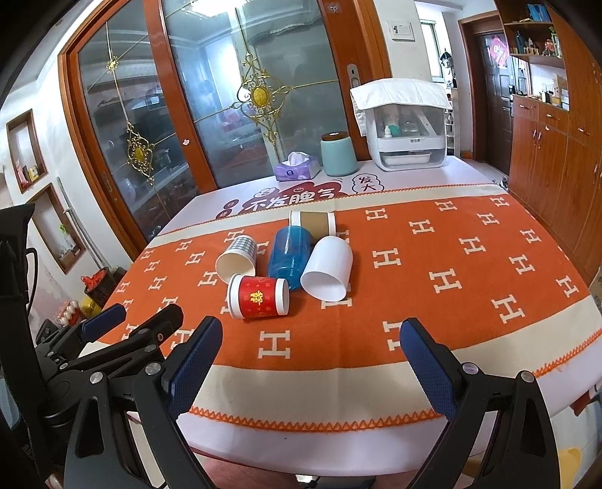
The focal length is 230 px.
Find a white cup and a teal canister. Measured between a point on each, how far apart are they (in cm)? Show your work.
White cup: pixel (324, 279), depth ≈ 32.2 cm
Teal canister: pixel (339, 162), depth ≈ 69.5 cm
Offset across the image ≈ 34.6 cm
Depth offset = 69.5 − 32.2 = 37.3 cm
Distance = √(offset across the image² + depth offset²) = √(34.6² + 37.3²) = 50.9 cm
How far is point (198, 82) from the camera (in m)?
0.647
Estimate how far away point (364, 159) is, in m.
0.821
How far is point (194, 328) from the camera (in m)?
0.356
